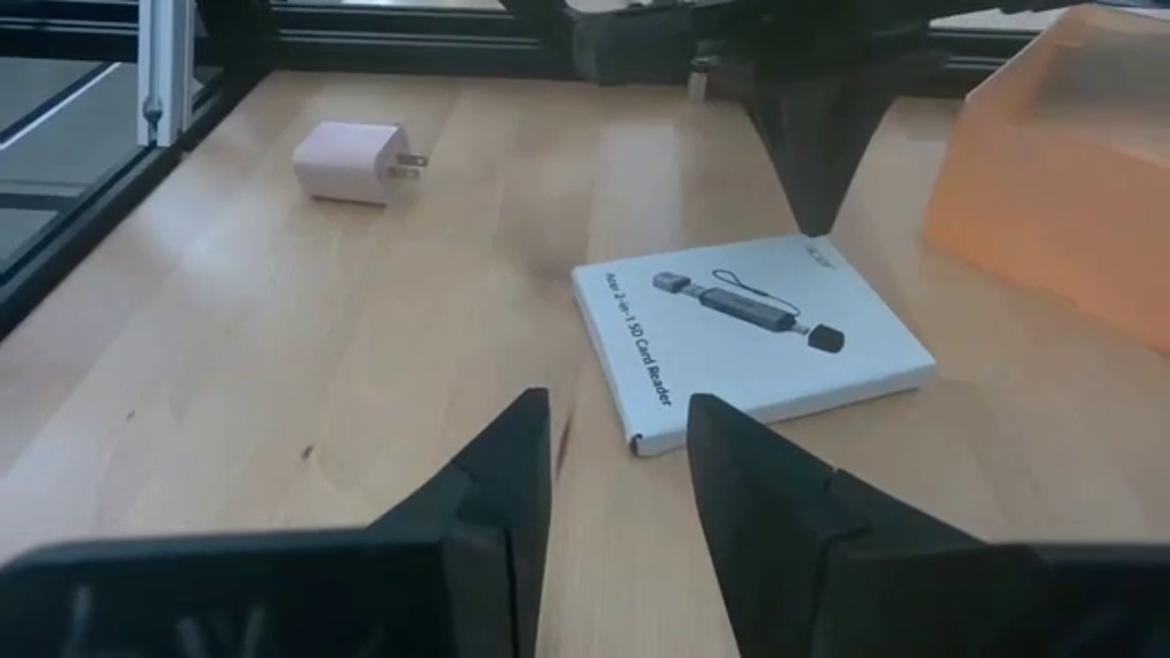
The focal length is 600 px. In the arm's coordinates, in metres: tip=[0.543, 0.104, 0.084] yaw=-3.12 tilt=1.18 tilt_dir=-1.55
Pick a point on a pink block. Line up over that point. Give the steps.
Pink block: pixel (353, 163)
Going straight down, the gripper lands at: (619, 617)
Error right in the picture ≈ -0.121 m
Error up in the picture ≈ 0.194 m
Picture right, in the arm's axes = (cos(yaw), sin(yaw)) = (cos(-3.12), sin(-3.12)) = (-1.000, -0.022)
Picture up, in the arm's axes = (-sin(yaw), cos(yaw)) = (0.022, -1.000)
Move = error right × picture right + error up × picture up = -0.121 × (-1.000, -0.022) + 0.194 × (0.022, -1.000) = (0.125, -0.191) m
New position = tip + move = (0.543, 0.104) + (0.125, -0.191) = (0.668, -0.087) m
Length of the move = √(0.125² + (-0.191)²) = 0.228 m
Already lined up (within 0.02 m)? 0.228 ≥ 0.02, so no
